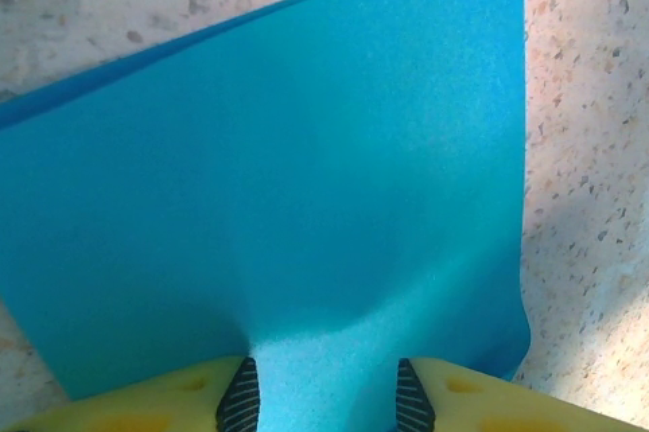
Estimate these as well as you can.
The horizontal offset in the image from the tool tip to the blue paper at (286, 187) is 0.006 meters to the left.
Ignoring sideways offset, the blue paper at (286, 187) is ahead of the fingertips along the approach axis by 0.006 meters.
